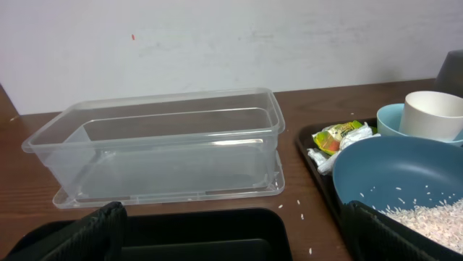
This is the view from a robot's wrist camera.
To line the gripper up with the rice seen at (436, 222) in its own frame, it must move 12.9 cm down.
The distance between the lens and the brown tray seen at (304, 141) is 40.8 cm.
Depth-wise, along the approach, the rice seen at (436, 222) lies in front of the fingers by 11.5 cm.
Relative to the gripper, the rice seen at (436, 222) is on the right.
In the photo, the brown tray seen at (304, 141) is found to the right of the gripper.
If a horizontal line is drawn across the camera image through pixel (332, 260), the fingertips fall above it.
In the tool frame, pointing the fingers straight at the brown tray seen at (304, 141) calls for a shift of 12.5 cm right and 12.3 cm down.
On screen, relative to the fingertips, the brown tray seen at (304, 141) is higher.
